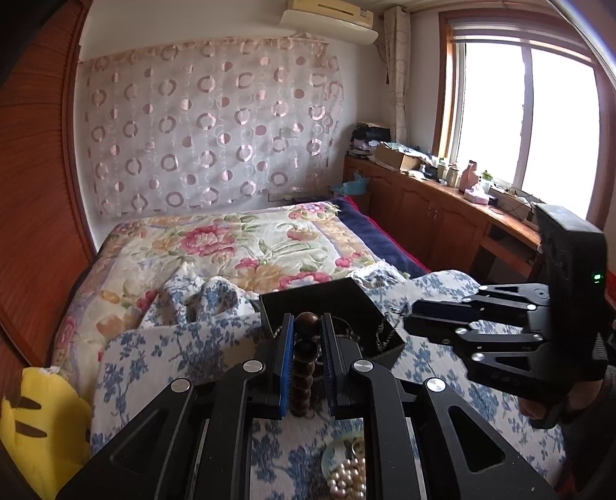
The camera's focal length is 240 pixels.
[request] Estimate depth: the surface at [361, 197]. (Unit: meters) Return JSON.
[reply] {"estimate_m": 1.86}
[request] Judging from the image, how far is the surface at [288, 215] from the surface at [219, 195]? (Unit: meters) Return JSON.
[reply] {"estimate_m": 0.91}
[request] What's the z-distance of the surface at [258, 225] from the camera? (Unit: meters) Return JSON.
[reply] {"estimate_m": 1.19}
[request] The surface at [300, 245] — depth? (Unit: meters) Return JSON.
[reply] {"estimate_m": 1.05}
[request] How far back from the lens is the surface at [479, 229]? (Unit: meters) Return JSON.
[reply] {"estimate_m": 1.07}
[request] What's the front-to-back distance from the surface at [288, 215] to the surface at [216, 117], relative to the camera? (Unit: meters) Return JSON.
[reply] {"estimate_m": 0.20}
